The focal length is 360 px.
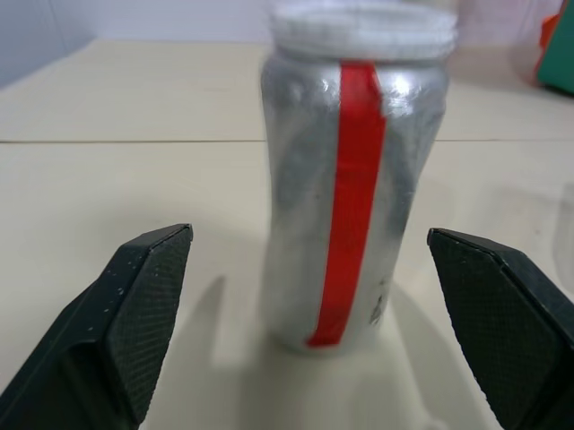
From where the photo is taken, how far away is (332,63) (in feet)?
0.24

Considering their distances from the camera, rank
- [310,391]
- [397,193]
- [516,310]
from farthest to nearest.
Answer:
[310,391] > [397,193] > [516,310]

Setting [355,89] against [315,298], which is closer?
[355,89]

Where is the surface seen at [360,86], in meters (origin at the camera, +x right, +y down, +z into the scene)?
(0.015, -0.027, 0.072)

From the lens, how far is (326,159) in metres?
0.08

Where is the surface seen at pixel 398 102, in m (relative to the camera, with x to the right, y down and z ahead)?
(0.023, -0.024, 0.074)

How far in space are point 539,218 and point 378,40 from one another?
18.6cm

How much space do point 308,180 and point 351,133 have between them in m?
0.01

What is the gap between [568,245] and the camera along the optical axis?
18.1 centimetres

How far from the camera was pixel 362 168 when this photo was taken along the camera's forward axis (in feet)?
0.26

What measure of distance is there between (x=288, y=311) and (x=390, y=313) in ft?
0.16

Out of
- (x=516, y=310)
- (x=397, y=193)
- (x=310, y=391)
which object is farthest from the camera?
(x=310, y=391)

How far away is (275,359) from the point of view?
4.85 inches

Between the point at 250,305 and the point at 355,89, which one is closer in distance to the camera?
the point at 355,89

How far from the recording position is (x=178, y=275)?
0.09 m

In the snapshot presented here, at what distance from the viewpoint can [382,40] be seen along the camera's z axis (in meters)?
0.07

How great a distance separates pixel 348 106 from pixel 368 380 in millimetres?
92

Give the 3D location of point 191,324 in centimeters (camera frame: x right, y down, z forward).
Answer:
(-3.7, 4.2, 13.5)

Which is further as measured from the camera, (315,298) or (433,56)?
(315,298)

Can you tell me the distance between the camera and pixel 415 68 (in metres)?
0.08

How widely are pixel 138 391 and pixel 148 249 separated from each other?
0.03 m

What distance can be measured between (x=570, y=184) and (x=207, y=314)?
0.813 feet

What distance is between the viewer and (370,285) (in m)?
0.10
